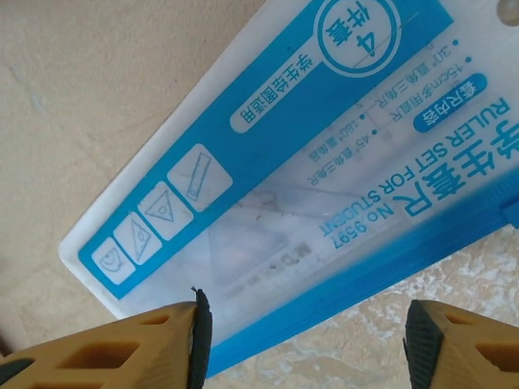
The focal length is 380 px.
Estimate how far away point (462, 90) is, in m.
0.091
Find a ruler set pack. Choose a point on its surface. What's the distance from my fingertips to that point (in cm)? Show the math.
Where the fingertips would meet: pixel (308, 319), depth ≈ 9.4 cm
Ruler set pack: pixel (318, 148), depth ≈ 10.5 cm
Ahead = object depth − fingertip depth = 10.5 − 9.4 = 1.1 cm
Right of the fingertips ≈ 0.3 cm
Down from the fingertips ≈ -4.3 cm
Straight-line distance = √(ahead² + right² + down²) = √(1.1² + 0.3² + (-4.3)²) = 4.4 cm
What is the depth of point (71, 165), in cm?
14.0
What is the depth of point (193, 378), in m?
0.084
